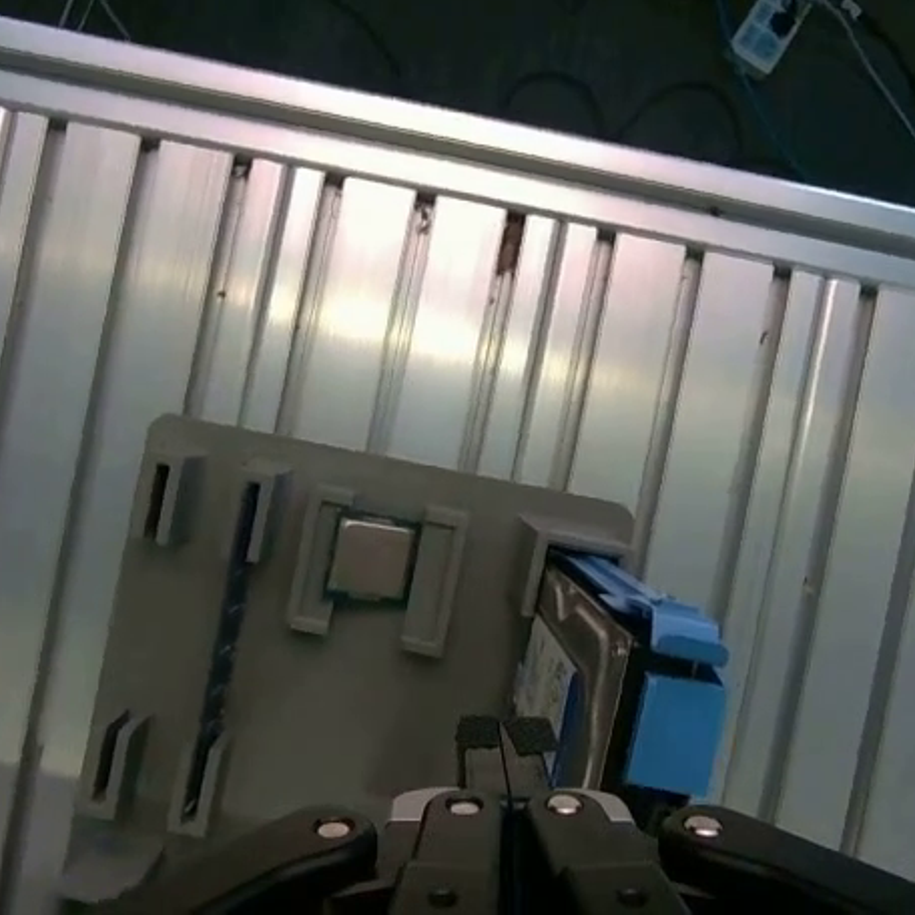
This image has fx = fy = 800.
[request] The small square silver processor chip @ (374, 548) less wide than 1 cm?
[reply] No.
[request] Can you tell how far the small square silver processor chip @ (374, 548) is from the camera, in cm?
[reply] 32.4
